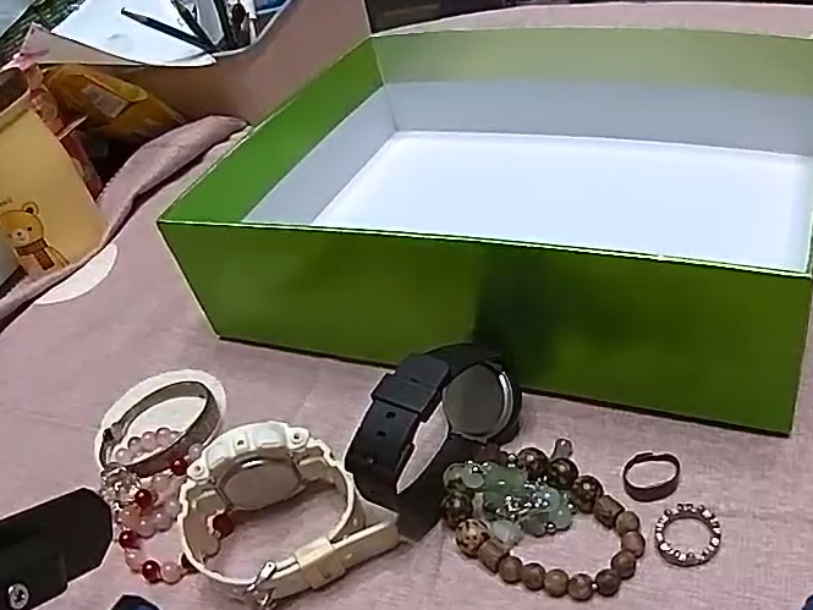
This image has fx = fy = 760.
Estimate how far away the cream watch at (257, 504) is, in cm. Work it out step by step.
True span ≈ 6.5 cm
Endpoints: (203, 448), (332, 582)
Apparent span = √((332 - 203)² + (582 - 448)²) = 186 px
Distance from the camera = focal length · true span / apparent span = 760 · 6.5 / 186 = 26.6 cm
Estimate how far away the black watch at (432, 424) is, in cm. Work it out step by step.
True span ≈ 6.9 cm
Endpoints: (366, 498), (497, 353)
Apparent span = √((497 - 366)² + (498 - 353)²) = 195 px
Distance from the camera = focal length · true span / apparent span = 760 · 6.9 / 195 = 26.9 cm
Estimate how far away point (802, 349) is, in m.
0.227
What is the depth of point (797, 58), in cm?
33.8
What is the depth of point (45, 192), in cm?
42.4
